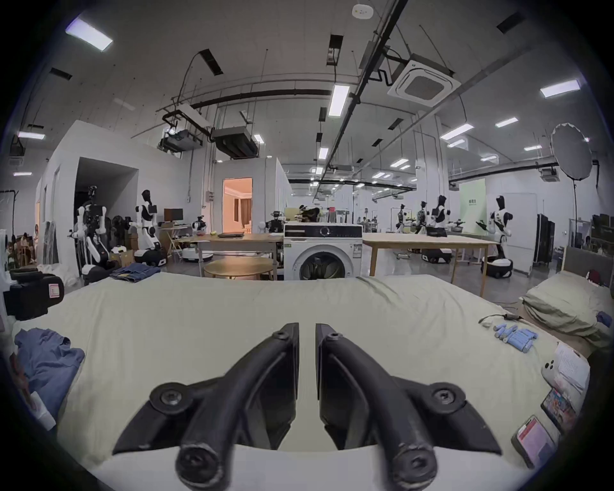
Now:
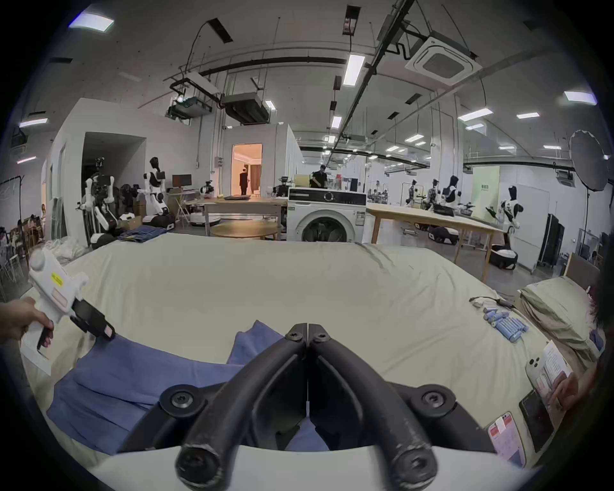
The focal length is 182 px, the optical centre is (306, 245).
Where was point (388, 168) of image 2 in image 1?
[375, 195]
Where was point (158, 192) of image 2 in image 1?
[150, 226]
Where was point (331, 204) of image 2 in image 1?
[328, 239]
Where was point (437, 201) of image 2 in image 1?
[427, 222]
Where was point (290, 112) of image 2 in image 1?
[277, 145]
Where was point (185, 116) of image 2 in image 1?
[177, 149]
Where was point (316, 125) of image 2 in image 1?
[304, 157]
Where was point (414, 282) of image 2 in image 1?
[422, 313]
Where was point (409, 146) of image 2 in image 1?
[394, 171]
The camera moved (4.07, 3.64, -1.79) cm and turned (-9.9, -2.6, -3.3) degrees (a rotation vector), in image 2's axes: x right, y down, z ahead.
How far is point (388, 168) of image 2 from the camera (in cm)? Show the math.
In image 1: (375, 195)
Lens distortion: too large to triangulate
Depth by eye ≈ 677.8 cm
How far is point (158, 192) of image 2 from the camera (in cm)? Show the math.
In image 1: (150, 226)
Lens distortion: too large to triangulate
Depth by eye ≈ 277.8 cm
